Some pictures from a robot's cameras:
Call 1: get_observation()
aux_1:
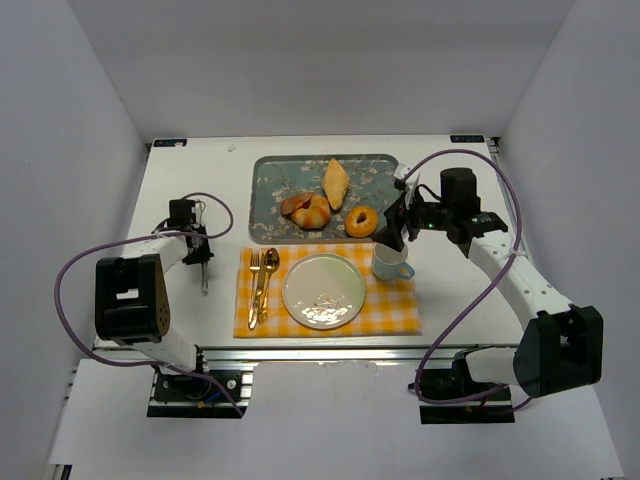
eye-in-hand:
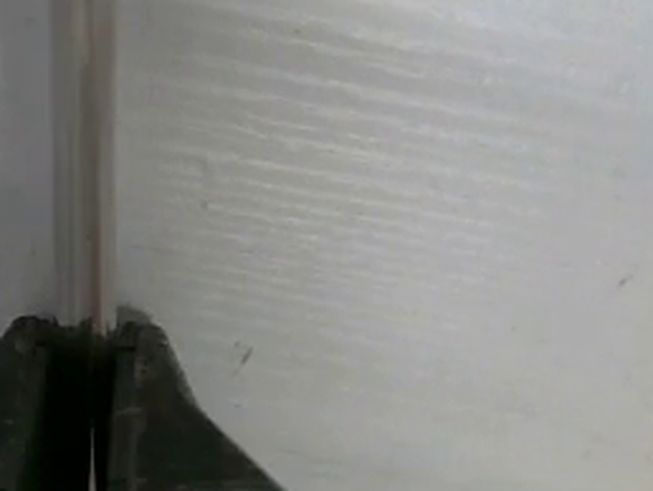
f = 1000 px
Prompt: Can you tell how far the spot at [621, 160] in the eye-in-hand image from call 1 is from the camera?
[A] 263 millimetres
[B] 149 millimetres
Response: B

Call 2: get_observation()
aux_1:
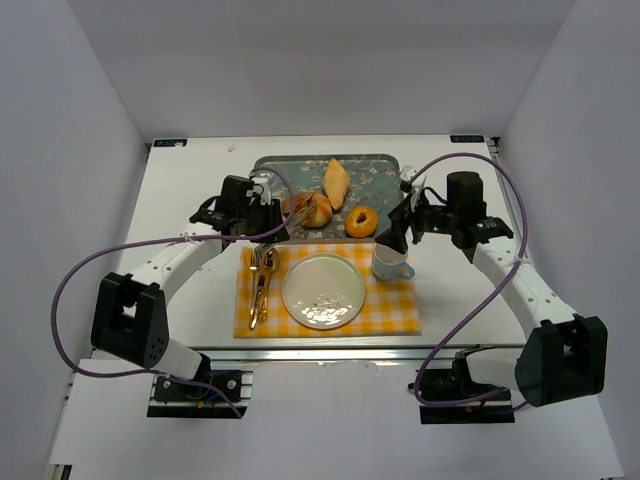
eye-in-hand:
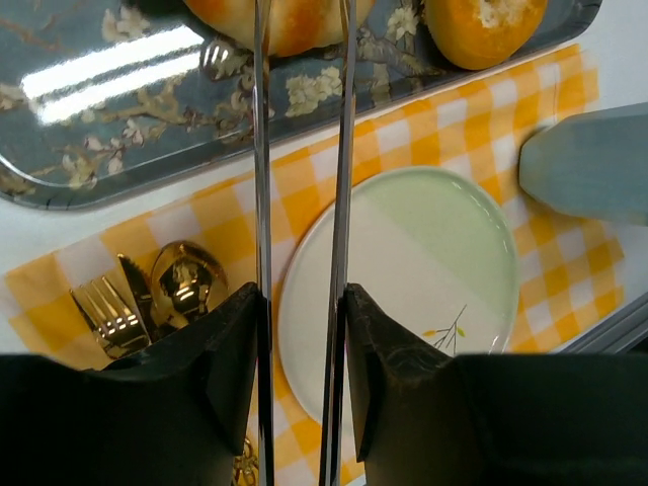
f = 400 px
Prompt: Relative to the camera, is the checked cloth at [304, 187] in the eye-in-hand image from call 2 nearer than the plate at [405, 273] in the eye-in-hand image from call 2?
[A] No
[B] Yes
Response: B

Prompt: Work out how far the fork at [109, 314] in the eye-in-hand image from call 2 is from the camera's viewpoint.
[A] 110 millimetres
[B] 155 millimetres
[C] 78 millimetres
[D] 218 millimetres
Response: D

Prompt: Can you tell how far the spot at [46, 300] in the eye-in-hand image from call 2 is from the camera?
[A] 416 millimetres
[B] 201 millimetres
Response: B

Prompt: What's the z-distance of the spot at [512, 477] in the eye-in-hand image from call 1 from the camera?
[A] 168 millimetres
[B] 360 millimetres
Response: A

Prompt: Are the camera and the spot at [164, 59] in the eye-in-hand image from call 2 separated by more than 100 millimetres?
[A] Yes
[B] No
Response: A

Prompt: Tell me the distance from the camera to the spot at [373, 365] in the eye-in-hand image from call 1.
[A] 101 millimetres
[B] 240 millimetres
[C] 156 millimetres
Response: C

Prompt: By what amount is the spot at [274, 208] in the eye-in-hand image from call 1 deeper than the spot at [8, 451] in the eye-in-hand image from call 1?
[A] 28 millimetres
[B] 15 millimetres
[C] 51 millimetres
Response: C

